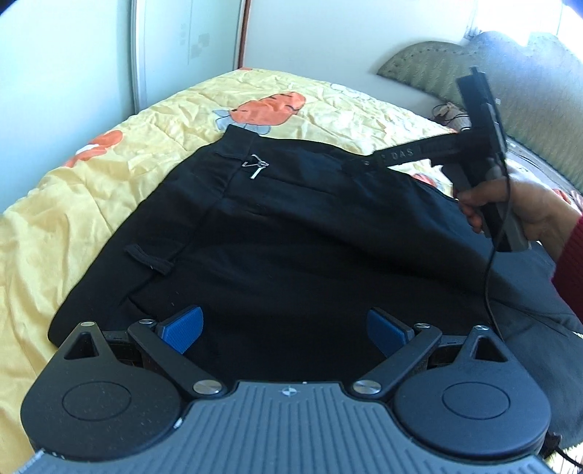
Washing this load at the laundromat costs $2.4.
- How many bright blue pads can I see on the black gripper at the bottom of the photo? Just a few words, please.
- Two blue pads
- Say which is more distant from the camera: the spot near [455, 69] or the spot at [429, 344].
- The spot near [455, 69]
- Give me the direct distance from the spot at [189, 319] to the spot near [455, 69]. Round it.
- ~148 cm
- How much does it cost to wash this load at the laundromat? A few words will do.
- $2.4
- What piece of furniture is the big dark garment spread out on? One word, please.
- Bed
- Note to self: check how much farther the spot at [244, 215] is from the camera than the spot at [189, 319]. Round it.
- ~8 cm
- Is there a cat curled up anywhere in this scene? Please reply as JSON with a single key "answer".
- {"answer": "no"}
